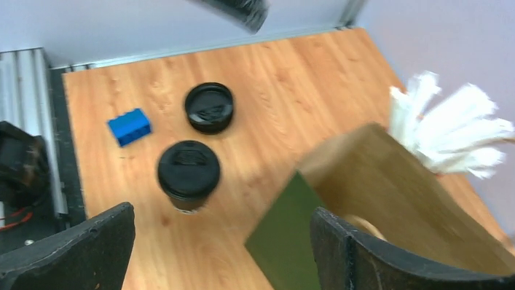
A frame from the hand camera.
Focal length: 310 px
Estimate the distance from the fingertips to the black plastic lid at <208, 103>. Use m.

roughly 0.449 meters

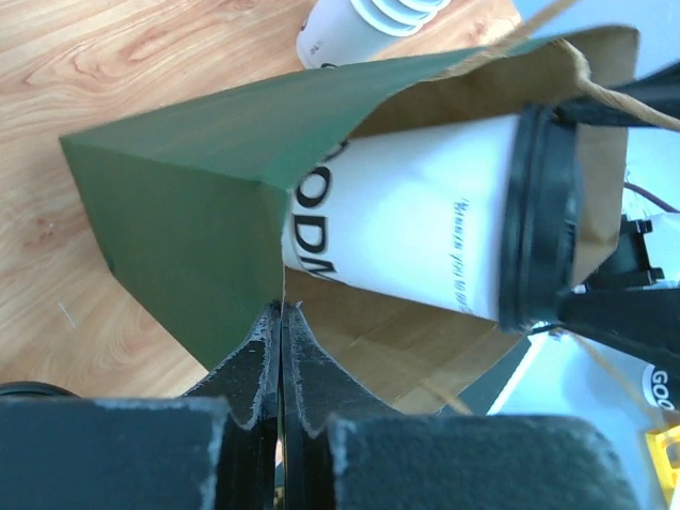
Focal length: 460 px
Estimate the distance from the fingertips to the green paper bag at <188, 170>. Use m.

roughly 0.060 meters

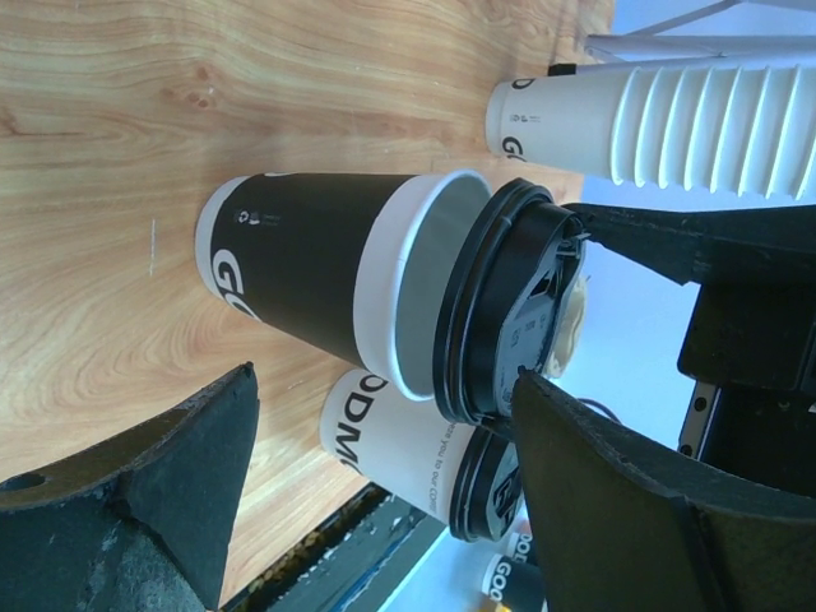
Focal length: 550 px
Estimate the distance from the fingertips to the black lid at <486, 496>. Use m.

roughly 0.169 meters

